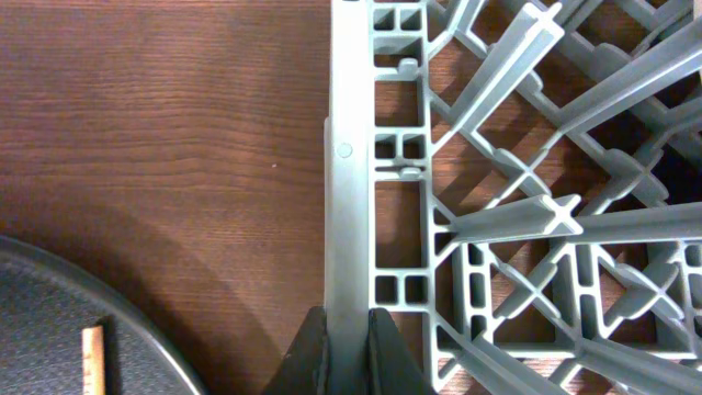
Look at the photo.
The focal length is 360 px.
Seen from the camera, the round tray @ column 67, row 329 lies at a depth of 0.18 m.
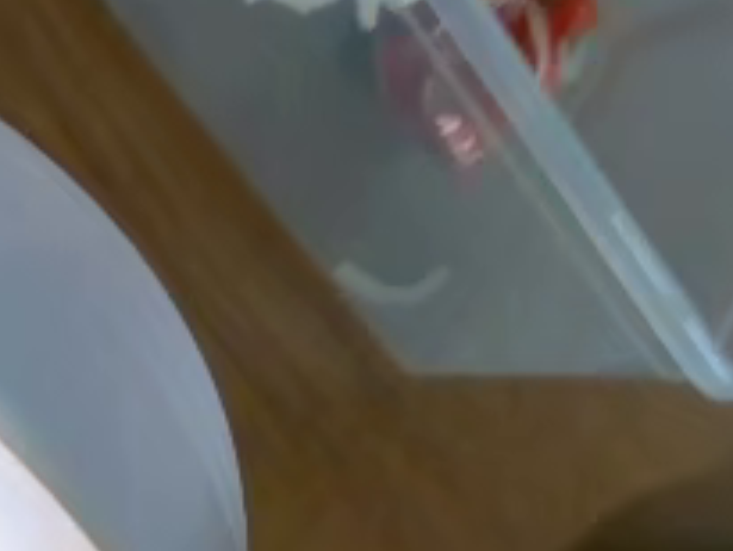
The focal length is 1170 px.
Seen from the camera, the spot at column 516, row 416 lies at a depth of 0.35 m.
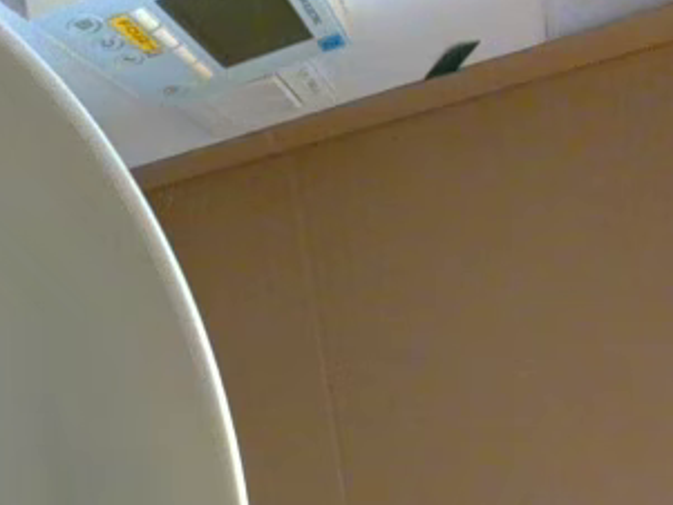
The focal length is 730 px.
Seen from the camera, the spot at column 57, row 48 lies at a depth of 0.36 m.
